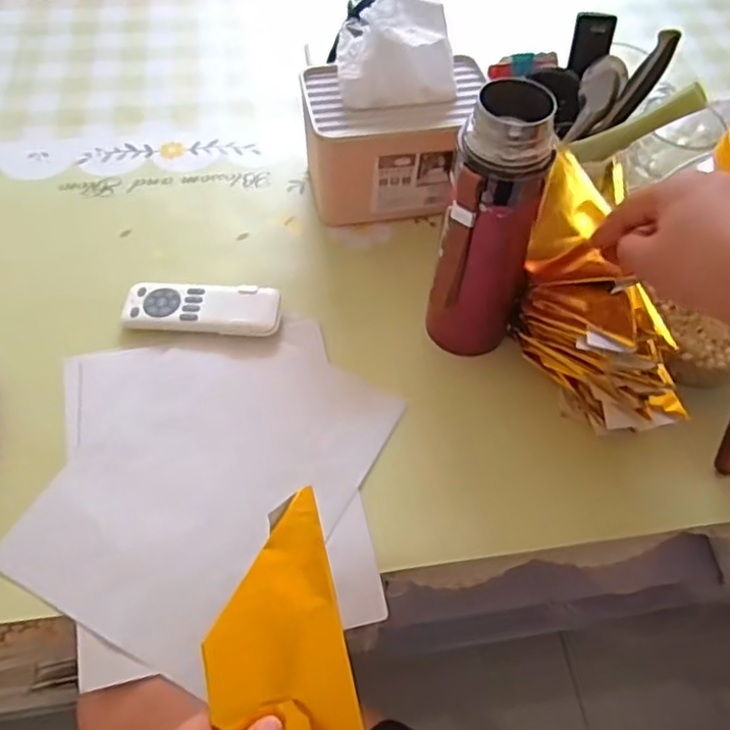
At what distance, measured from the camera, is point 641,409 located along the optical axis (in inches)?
18.51

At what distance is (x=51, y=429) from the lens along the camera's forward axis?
498 millimetres

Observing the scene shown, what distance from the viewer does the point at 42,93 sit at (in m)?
0.734

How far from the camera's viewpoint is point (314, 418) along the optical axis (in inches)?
20.05

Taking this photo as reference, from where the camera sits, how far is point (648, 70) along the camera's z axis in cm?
53.6

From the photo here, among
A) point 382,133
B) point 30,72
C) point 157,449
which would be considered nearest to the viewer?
point 157,449

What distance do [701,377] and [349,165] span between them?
33.5 cm

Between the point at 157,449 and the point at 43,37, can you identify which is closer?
the point at 157,449

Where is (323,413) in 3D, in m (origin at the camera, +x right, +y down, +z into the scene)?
(-0.031, 0.037, 0.512)

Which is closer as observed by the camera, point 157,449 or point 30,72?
point 157,449

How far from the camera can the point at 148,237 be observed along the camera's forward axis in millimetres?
617

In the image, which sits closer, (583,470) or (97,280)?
(583,470)

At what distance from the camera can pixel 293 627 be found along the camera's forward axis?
372 mm

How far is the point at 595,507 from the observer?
1.646 ft

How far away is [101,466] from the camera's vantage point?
47.1 cm

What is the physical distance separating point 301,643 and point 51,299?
364 mm

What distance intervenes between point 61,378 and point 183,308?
10.6 cm

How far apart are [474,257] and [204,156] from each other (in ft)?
1.160

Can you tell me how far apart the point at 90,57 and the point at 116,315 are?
0.391m

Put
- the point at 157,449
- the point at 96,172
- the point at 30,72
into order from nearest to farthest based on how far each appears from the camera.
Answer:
the point at 157,449
the point at 96,172
the point at 30,72

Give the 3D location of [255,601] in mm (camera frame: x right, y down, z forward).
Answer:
(-60, 131, 375)

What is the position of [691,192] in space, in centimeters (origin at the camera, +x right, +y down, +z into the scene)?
(17.5, -9.2, 35.0)

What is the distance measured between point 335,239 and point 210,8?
0.444 m
